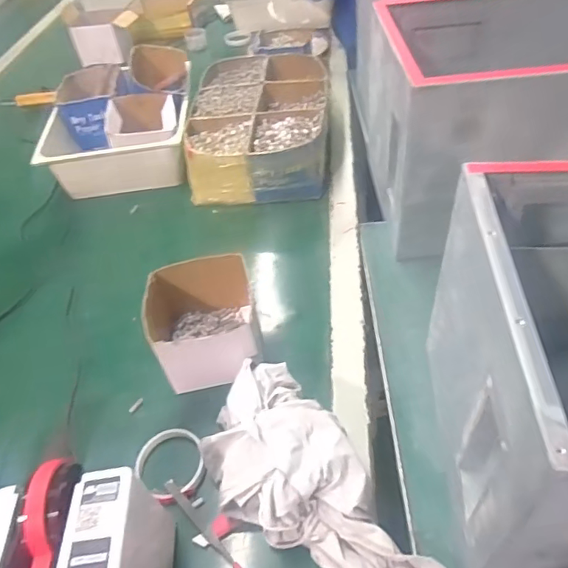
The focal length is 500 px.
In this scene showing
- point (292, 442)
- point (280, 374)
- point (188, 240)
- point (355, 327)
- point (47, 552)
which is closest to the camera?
point (47, 552)

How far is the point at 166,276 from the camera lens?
720 mm

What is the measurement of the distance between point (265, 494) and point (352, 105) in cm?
94.3

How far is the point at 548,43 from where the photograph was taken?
0.97 metres

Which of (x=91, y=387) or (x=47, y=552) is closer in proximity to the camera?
(x=47, y=552)

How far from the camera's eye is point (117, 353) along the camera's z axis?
78.5cm

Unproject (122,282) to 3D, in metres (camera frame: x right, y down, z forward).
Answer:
(-0.271, -0.003, 0.861)

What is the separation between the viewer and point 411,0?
820 mm

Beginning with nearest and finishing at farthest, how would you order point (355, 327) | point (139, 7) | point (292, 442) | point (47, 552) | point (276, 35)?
point (47, 552)
point (292, 442)
point (355, 327)
point (276, 35)
point (139, 7)

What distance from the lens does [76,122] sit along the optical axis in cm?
107.1

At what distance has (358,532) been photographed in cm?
53.4

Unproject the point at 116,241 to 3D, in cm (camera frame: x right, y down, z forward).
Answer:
(-30.8, -7.9, 93.6)

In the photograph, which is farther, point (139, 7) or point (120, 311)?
point (139, 7)

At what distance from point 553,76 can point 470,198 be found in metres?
0.29

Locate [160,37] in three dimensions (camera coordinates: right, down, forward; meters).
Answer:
(-0.391, -0.782, 1.558)

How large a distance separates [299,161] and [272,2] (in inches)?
32.10

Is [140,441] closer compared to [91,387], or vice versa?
[140,441]

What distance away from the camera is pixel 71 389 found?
738 mm

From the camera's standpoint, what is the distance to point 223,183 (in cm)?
93.5

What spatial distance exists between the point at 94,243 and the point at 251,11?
1015 mm

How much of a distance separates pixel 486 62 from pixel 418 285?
0.58 meters

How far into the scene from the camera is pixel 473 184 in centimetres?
46.5

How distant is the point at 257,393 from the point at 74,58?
4.476 feet
